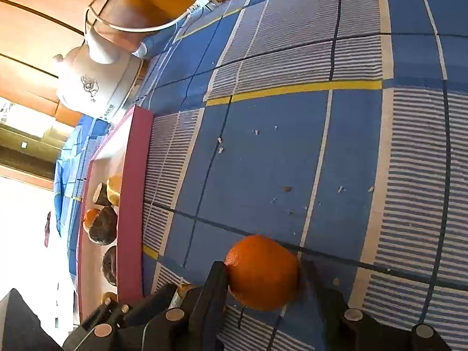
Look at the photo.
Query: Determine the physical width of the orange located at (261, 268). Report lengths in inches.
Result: ~1.6 in
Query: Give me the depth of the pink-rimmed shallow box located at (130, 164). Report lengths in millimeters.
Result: ~244 mm
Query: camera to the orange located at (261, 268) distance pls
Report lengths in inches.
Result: ~4.5 in
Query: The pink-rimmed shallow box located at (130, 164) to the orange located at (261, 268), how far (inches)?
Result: ~8.3 in
